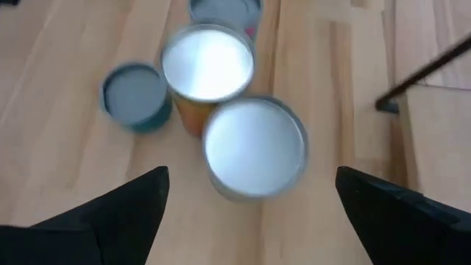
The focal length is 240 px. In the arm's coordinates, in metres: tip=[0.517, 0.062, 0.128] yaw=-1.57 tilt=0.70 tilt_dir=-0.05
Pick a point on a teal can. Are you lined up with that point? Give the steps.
Teal can: at (135, 96)
Where the gripper would land if lowered vertically: (249, 185)
Error right in the picture ~ -0.104 m
Error up in the picture ~ 0.093 m
Picture right, in the arm's axes = (cos(yaw), sin(yaw)) = (cos(-1.57), sin(-1.57)) = (0.001, -1.000)
Picture up, in the arm's axes = (-sin(yaw), cos(yaw)) = (1.000, 0.001)
Move = error right * picture right + error up * picture up = -0.104 * (0.001, -1.000) + 0.093 * (1.000, 0.001) = (0.093, 0.104) m
Goal = tip + move = (0.517, 0.062) + (0.093, 0.104) = (0.610, 0.166) m
Distance to move = sqrt(0.093**2 + 0.104**2) = 0.140 m
Lined up (within 0.02 m)? 0.140 >= 0.02, so no
